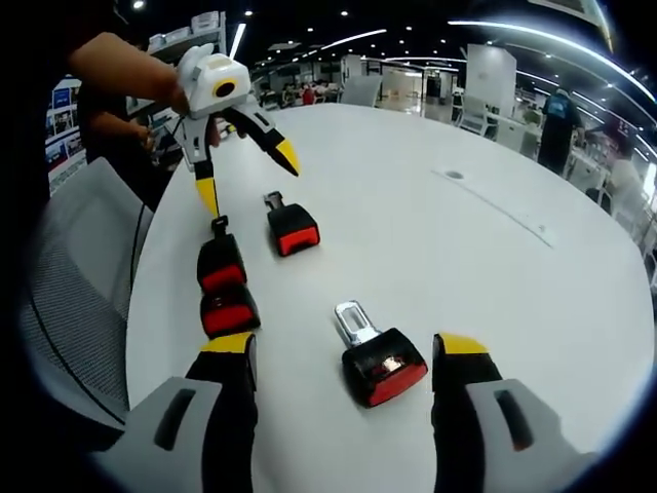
Seen from the camera, the point at x=424, y=89 lies at a depth of 431.7 centimeters.
Going straight from the point at x=380, y=392 to the point at x=422, y=158 covers 51.0 centimeters.
Given the point at x=427, y=307 and the point at x=409, y=354, the farther one from the lens is the point at x=427, y=307.
The distance between the lens and the point at x=396, y=209 is 31.1 centimeters.
The camera's distance to the point at x=431, y=369 comes out to 14.0 centimeters.
Of the point at x=422, y=158 and the point at x=380, y=392, the more distant from the viewpoint is the point at x=422, y=158.
A straight line from the point at x=427, y=307 to the point at x=396, y=209 would be 16.7 centimeters long.
